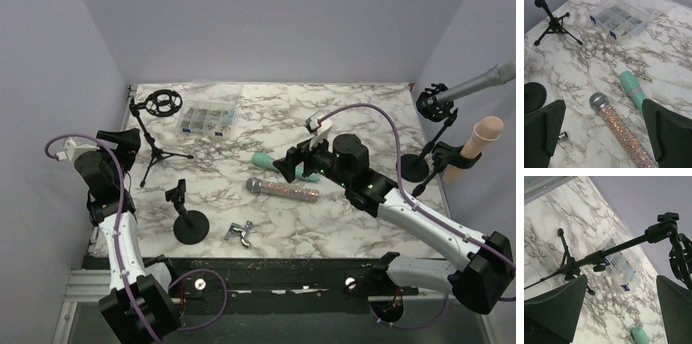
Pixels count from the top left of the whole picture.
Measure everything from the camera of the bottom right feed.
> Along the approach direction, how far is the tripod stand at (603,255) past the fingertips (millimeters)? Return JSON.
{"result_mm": 77}
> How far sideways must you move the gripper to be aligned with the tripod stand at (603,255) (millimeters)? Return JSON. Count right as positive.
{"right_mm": -36}
